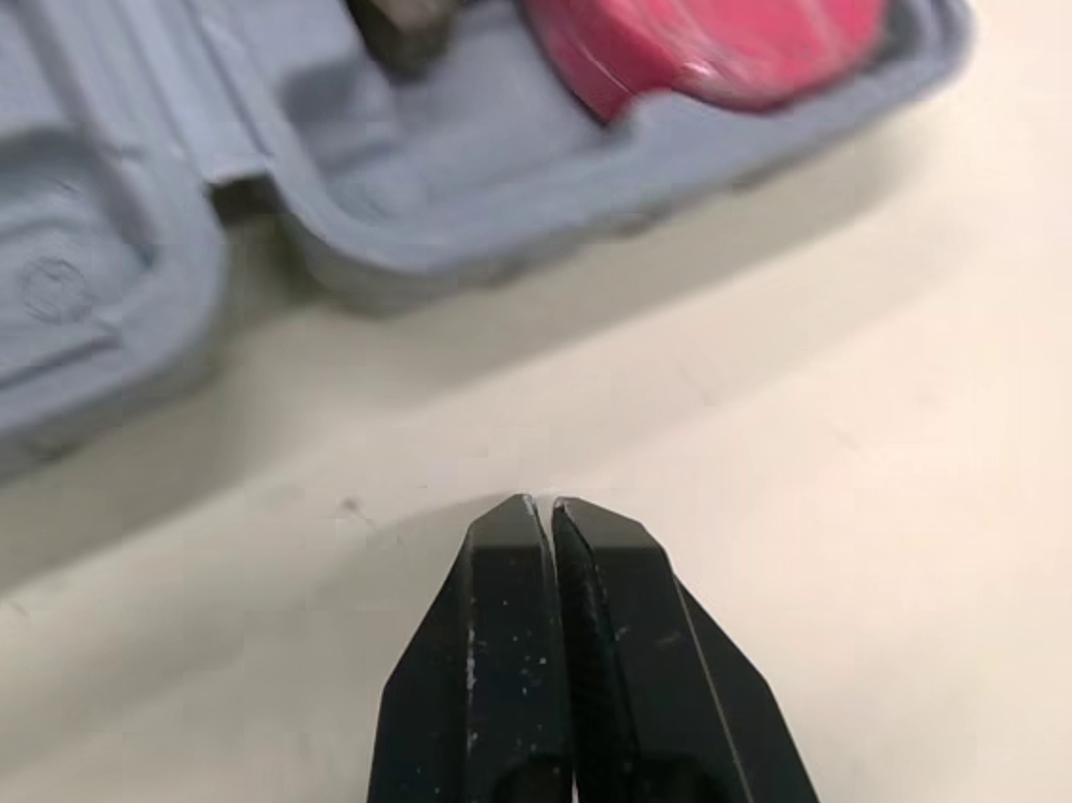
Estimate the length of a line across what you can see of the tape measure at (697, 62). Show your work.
True span ≈ 5.0 cm
Edges: (550, 62), (866, 62)
Span in pixels = 866 - 550 = 316 px
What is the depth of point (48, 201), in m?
0.09
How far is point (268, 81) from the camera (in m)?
0.09
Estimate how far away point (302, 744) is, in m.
0.09
